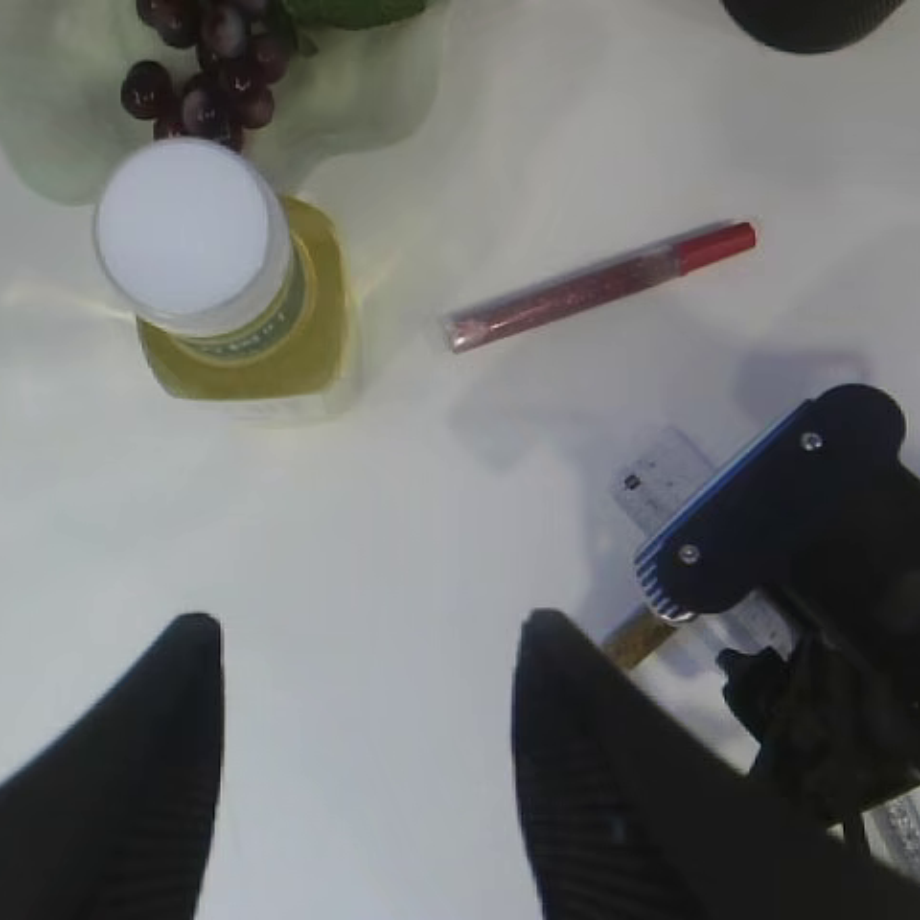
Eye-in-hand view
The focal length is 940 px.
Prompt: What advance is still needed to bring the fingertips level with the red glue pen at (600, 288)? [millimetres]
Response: 284mm

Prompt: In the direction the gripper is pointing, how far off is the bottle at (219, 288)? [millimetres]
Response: 94mm

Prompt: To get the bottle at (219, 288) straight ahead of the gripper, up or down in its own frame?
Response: Up

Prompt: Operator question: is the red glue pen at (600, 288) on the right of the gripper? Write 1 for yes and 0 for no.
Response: 1

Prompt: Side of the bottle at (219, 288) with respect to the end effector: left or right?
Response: Left

